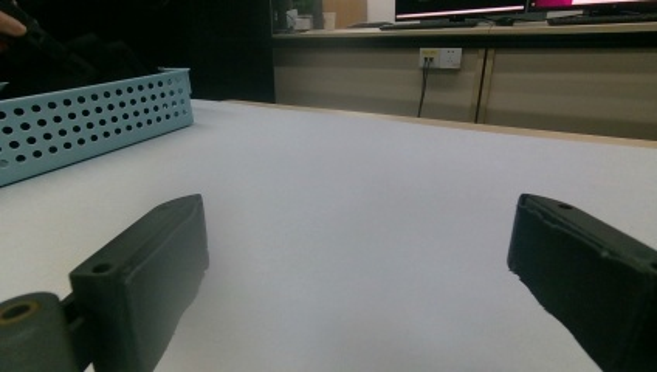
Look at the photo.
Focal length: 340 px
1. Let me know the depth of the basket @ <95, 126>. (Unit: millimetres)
408 mm.
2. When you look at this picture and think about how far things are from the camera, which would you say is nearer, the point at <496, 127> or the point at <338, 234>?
The point at <338, 234>.
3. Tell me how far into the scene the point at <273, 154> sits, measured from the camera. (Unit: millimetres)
399 mm.
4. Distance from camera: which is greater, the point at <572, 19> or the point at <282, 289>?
The point at <572, 19>.
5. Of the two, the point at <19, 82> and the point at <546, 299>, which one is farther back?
The point at <19, 82>.
